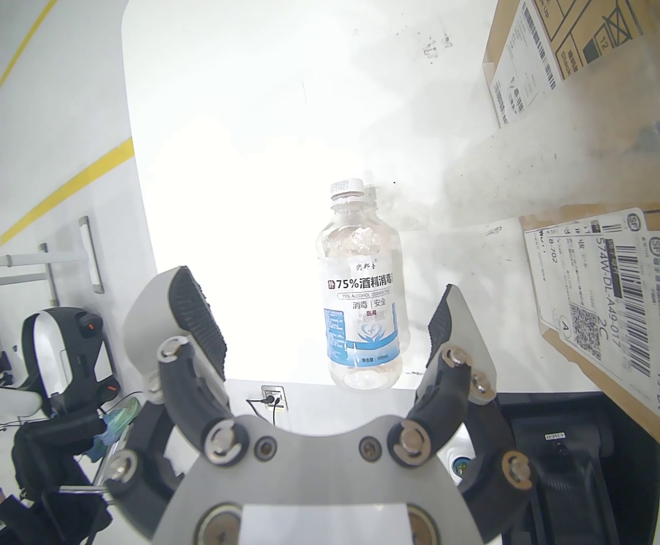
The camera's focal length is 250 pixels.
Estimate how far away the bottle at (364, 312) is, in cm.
20.5
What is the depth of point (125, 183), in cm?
122.1
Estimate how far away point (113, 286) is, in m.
1.369
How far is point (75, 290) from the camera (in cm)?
153.3
